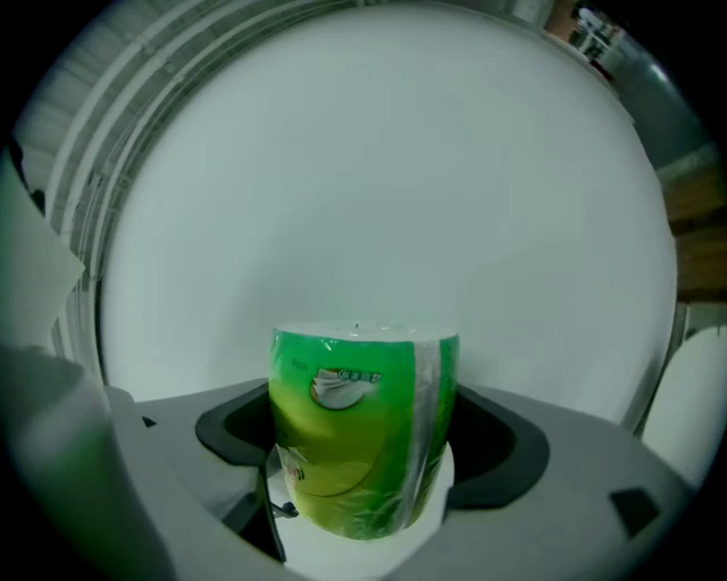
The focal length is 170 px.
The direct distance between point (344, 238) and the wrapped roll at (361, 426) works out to 156 millimeters.
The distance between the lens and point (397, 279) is 163 millimeters.
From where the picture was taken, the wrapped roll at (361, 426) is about 55 millimeters away.
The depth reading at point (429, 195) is 158 millimeters.
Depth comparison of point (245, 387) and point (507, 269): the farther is point (507, 269).
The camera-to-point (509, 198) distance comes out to 145 millimeters.
